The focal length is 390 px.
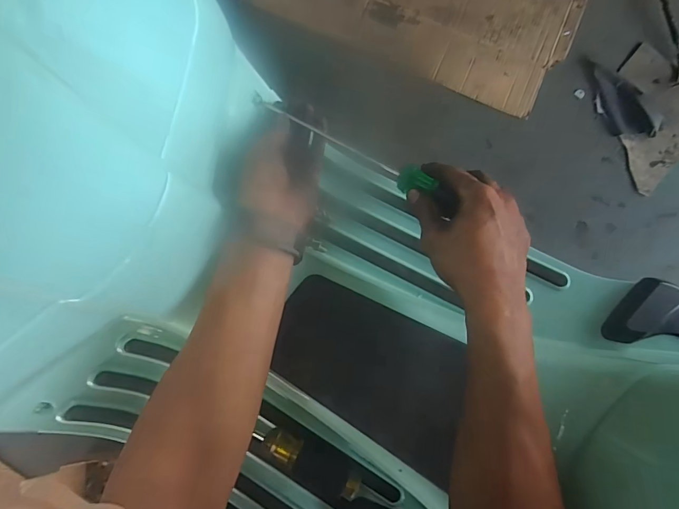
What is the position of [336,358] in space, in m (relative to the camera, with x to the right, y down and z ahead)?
(-0.001, 0.101, 0.376)

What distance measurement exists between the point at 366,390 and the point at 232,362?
127 millimetres

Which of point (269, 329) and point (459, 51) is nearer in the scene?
point (269, 329)

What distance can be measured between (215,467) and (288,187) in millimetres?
234

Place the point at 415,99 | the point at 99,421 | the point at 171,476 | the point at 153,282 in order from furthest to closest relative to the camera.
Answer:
the point at 415,99 → the point at 99,421 → the point at 153,282 → the point at 171,476

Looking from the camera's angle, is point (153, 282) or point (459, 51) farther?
point (459, 51)

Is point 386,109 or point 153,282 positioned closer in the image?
point 153,282

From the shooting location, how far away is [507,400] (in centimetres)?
27.3

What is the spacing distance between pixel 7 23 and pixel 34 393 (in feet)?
1.07

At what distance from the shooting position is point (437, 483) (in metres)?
0.34

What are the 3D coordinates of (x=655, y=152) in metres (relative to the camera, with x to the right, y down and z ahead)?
(0.763, -0.246, 0.867)

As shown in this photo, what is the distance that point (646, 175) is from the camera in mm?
849

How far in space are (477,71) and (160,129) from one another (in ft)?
2.73

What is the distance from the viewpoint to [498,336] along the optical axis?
10.94 inches

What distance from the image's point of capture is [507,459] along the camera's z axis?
0.27 m

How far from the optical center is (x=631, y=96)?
0.87 meters

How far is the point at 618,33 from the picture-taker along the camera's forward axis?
3.288ft

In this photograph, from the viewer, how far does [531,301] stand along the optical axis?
433 millimetres

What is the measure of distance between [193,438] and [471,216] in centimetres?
27.1

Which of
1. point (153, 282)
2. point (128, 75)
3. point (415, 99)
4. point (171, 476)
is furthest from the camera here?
point (415, 99)

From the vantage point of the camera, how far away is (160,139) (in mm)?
295

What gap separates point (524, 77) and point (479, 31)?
16.2 cm

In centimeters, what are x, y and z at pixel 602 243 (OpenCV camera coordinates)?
(62.1, -2.7, 85.7)
